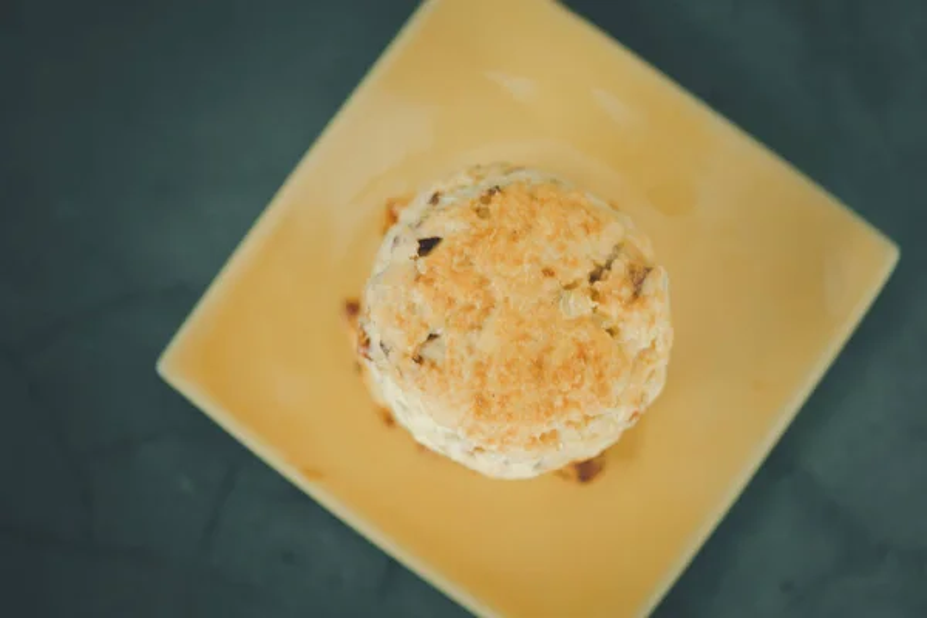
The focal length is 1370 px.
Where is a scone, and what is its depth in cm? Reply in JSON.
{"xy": [513, 322], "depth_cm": 29.4}
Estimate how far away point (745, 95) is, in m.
0.360
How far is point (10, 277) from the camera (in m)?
0.360
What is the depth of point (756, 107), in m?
0.360
